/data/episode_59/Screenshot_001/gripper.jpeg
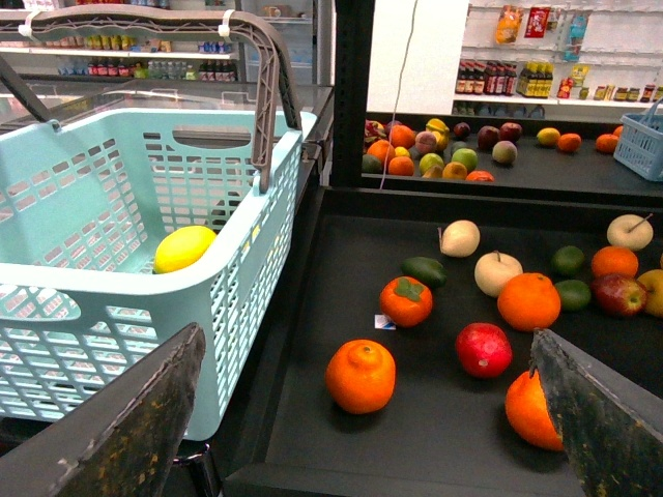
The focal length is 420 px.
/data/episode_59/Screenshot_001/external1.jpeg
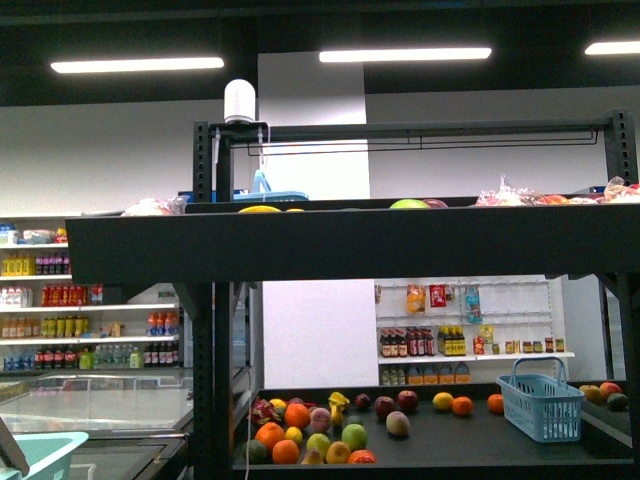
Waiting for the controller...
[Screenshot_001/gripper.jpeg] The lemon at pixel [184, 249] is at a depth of 47.5 cm.
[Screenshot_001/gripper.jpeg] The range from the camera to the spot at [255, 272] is 37.2 cm.
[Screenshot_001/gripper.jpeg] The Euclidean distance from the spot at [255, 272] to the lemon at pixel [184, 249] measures 14.5 cm.
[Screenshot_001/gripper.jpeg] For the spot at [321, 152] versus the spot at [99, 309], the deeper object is the spot at [321, 152].
